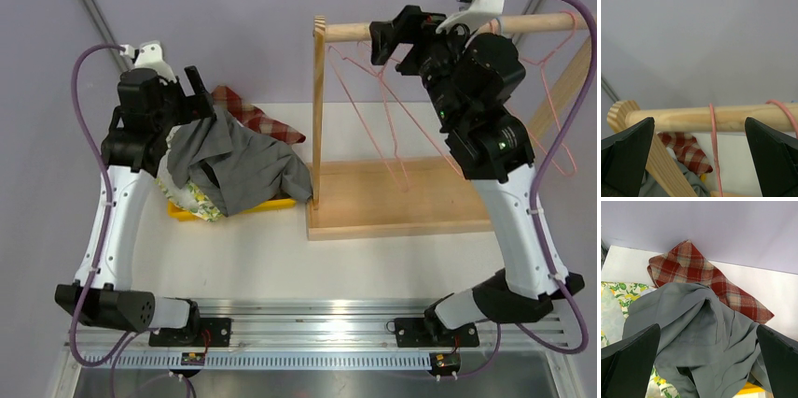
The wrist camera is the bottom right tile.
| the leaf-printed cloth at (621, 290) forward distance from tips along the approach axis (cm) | 25 |
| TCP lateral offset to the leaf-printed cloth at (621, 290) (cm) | left by 26 |
